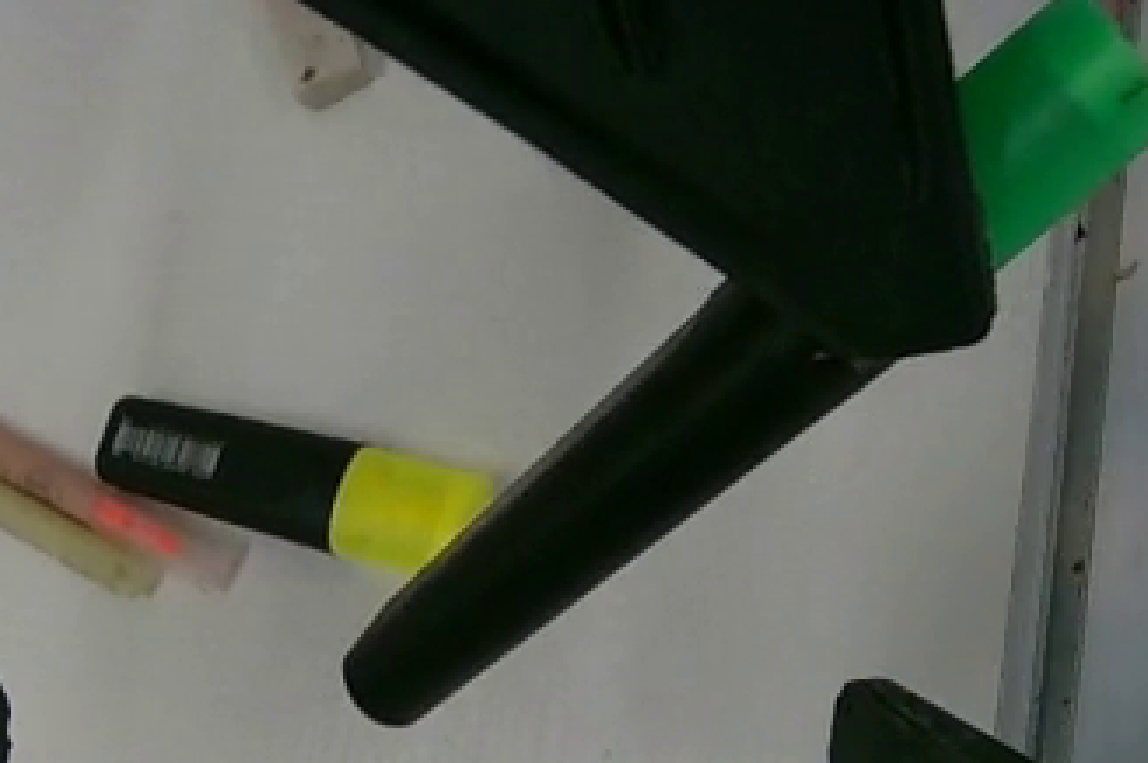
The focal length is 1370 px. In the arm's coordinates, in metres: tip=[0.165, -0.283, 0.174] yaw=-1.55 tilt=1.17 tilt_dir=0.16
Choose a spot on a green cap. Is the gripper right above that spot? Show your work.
Green cap: at (1069, 103)
Spot straight below the gripper: (426, 710)
Offset right in the picture: about 0.069 m
Offset up in the picture: about 0.041 m
Picture right, in the arm's axes = (cos(yaw), sin(yaw)) = (cos(-1.55), sin(-1.55)) = (0.021, -1.000)
Picture up, in the arm's axes = (-sin(yaw), cos(yaw)) = (1.000, 0.021)
Move = offset right * picture right + offset up * picture up = 0.069 * (0.021, -1.000) + 0.041 * (1.000, 0.021) = (0.042, -0.068) m
New position = tip + move = (0.165, -0.283) + (0.042, -0.068) = (0.207, -0.351) m
Distance to move = sqrt(0.042^2 + (-0.068)^2) = 0.080 m
Lined up (within 0.02 m)? 0.080 >= 0.02, so no
